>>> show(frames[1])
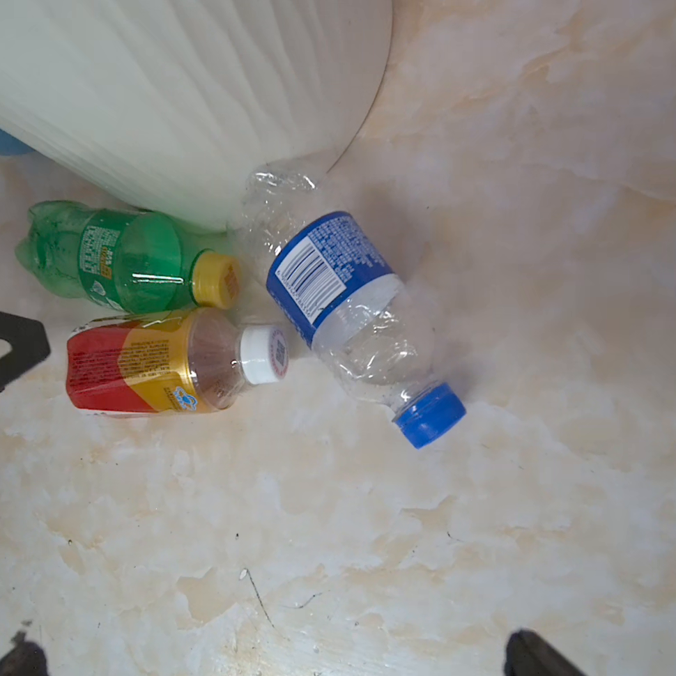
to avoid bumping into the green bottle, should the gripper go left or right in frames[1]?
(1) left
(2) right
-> (2)
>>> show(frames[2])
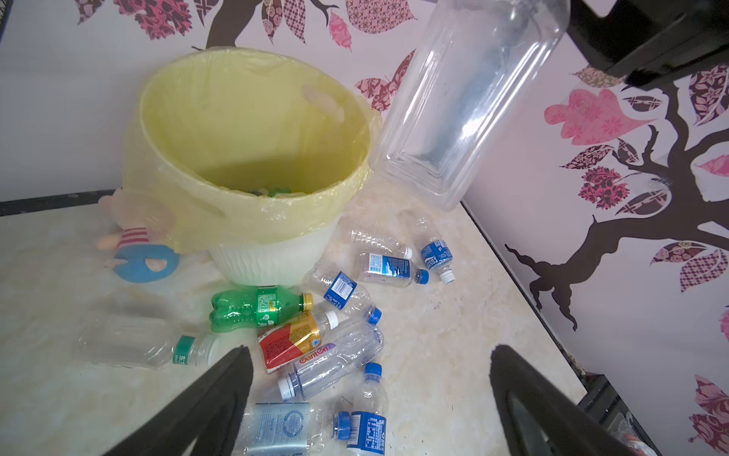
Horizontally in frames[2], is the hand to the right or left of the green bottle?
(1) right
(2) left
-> (1)
